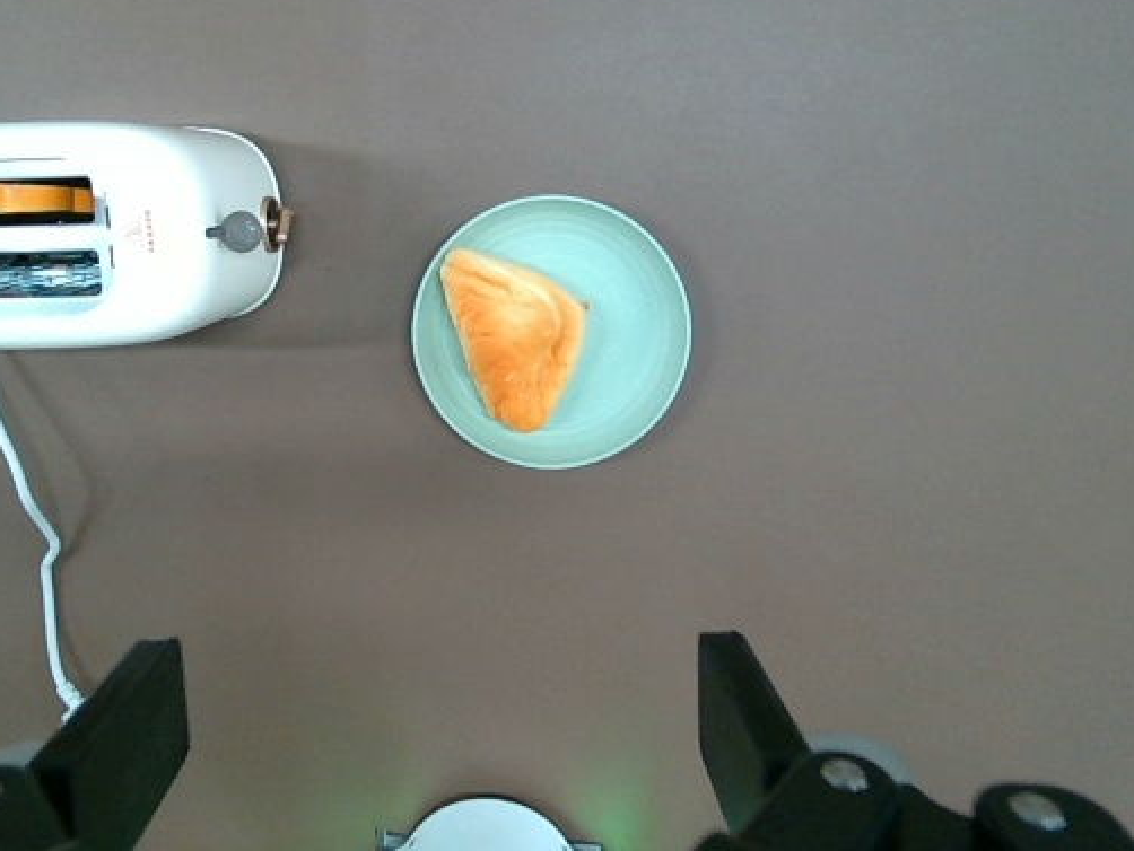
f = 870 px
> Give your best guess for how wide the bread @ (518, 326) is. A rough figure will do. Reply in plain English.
My estimate is 97 millimetres.
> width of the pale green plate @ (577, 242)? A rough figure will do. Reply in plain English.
Roughly 199 millimetres.
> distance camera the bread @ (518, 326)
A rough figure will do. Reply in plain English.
I'd say 599 millimetres.
